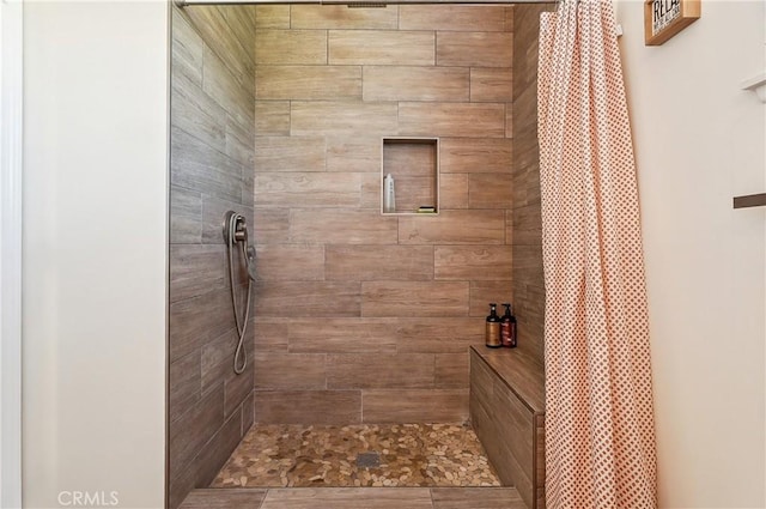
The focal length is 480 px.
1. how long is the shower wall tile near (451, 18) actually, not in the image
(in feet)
about 1.9 feet
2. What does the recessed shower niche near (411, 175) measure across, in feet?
about 1.1 feet
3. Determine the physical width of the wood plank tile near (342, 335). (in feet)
about 0.6 feet
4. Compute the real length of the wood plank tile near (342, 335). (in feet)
about 1.9 feet
